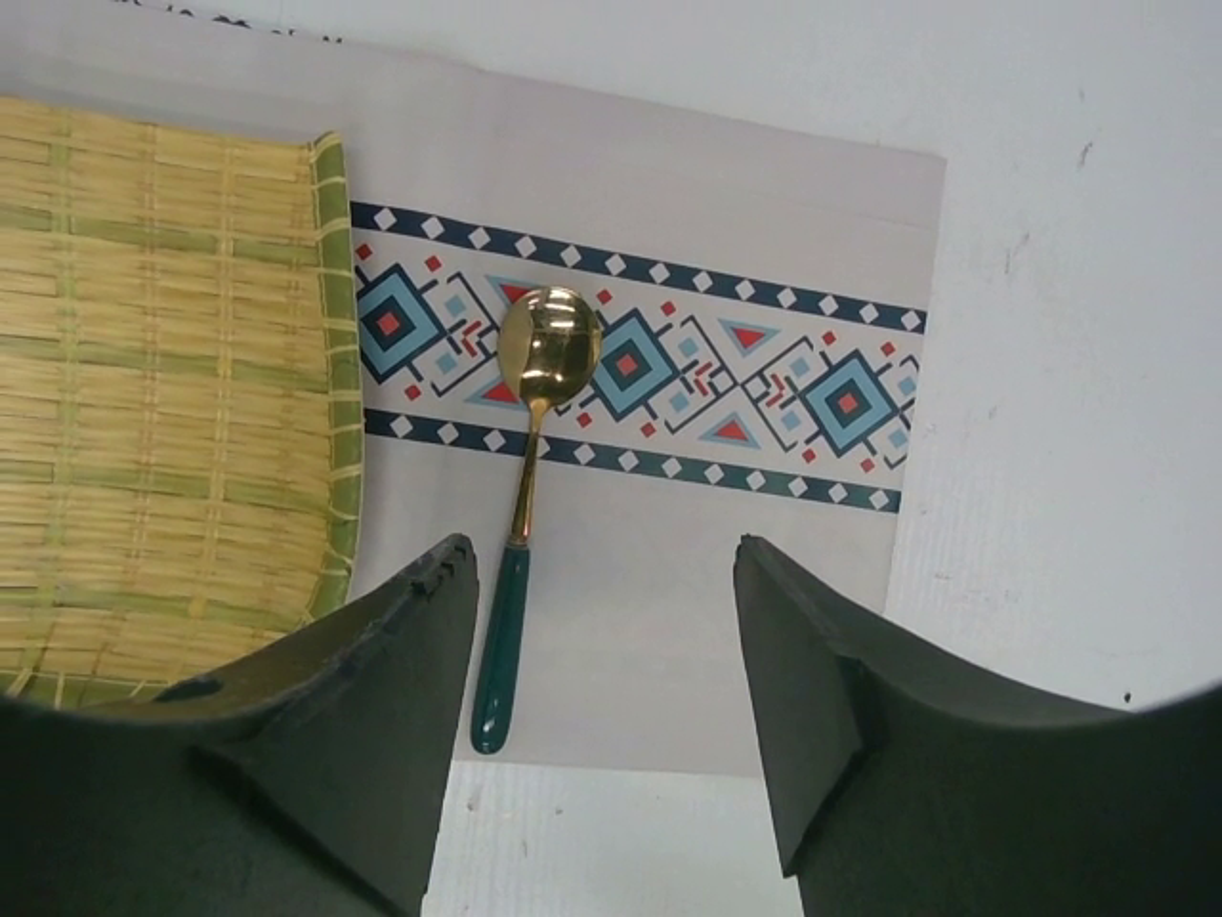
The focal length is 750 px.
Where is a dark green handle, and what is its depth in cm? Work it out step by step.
Location: (503, 644)
Opposite edges: (485, 754), (519, 546)
Span in pixels = sqrt((519 - 485)^2 + (754 - 546)^2) = 211 px
Physical span ≈ 8.5 cm
Distance = focal length * physical span / span in pixels = 750 * 8.5 / 211 = 30.2 cm
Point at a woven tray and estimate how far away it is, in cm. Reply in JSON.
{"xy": [180, 377], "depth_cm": 27.2}
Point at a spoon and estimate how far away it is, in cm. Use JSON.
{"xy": [548, 348], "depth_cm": 27.7}
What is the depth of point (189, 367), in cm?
27.1
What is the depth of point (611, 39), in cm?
29.8
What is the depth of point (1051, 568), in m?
0.338
